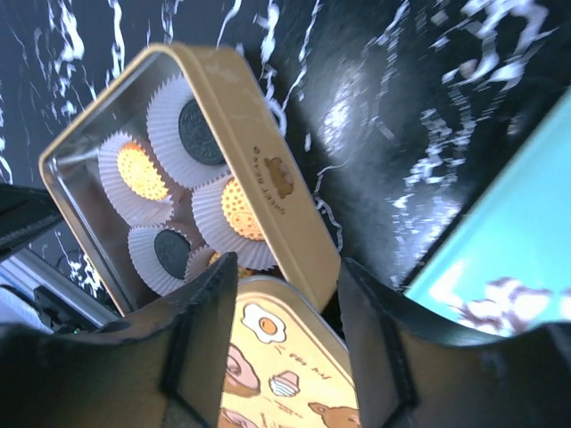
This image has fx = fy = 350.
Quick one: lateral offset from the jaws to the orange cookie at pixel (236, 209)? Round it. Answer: left 0.03 m
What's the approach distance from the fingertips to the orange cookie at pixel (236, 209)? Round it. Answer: 0.07 m
